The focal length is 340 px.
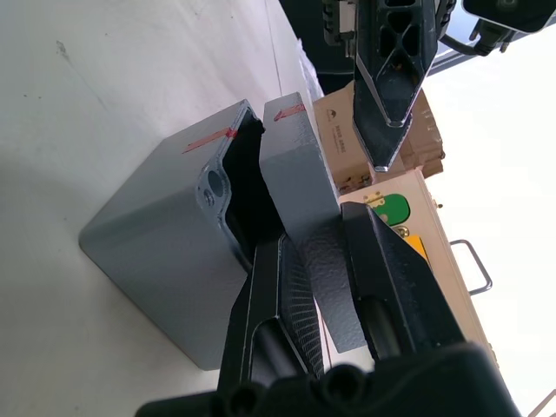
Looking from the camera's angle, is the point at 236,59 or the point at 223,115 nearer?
the point at 223,115

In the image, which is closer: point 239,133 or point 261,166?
point 261,166

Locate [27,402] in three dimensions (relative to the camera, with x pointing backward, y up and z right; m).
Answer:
(-0.086, -0.050, -0.064)

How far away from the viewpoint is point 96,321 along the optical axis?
0.317 ft

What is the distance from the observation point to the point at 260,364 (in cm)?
6.1

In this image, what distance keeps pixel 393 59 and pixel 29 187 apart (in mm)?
131

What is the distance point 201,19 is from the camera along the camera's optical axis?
0.247m

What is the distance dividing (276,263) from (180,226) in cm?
3.0

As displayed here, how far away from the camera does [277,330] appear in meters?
0.065

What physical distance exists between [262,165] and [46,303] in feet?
0.221

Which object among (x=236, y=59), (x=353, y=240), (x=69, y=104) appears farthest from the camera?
(x=236, y=59)

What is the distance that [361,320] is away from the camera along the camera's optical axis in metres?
0.061

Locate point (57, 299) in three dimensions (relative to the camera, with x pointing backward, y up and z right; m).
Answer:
(-0.090, -0.025, -0.059)

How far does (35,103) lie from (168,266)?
0.062 m

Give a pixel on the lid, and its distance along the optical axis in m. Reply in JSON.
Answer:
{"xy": [300, 186], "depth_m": 0.086}

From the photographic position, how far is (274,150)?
8.6 centimetres

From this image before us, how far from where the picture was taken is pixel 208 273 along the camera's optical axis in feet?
0.326

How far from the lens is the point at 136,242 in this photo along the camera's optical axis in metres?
0.094
